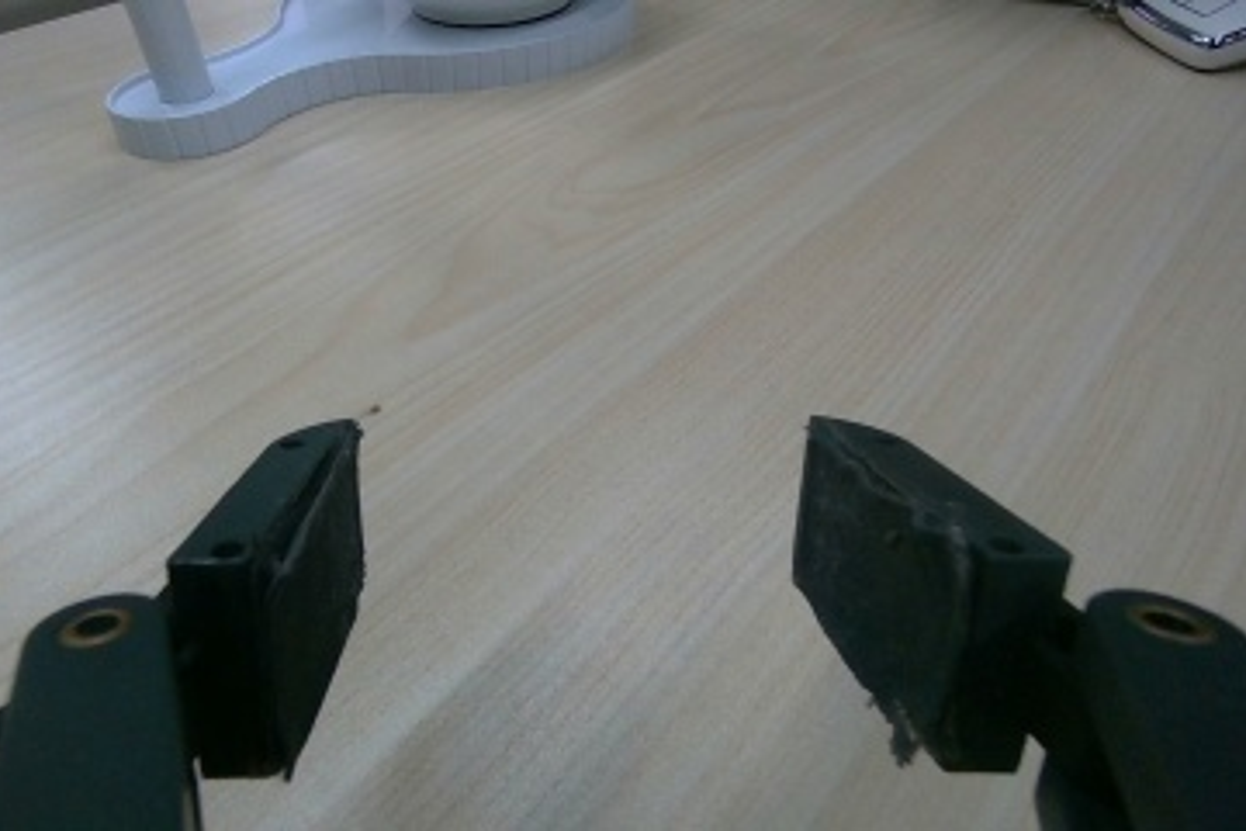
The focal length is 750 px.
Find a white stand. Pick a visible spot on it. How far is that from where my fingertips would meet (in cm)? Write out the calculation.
Where the fingertips would meet: at (587, 465), depth ≈ 11.4 cm
White stand: at (347, 46), depth ≈ 30.3 cm
Ahead = object depth - fingertip depth = 30.3 - 11.4 = 18.9 cm
Right of the fingertips ≈ -8.1 cm
Down from the fingertips ≈ -15.7 cm
Distance = sqrt(ahead^2 + right^2 + down^2) = sqrt(18.9^2 + (-8.1)^2 + (-15.7)^2) = 25.9 cm
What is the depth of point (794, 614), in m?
0.135
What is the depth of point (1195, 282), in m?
0.201
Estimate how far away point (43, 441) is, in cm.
17.2
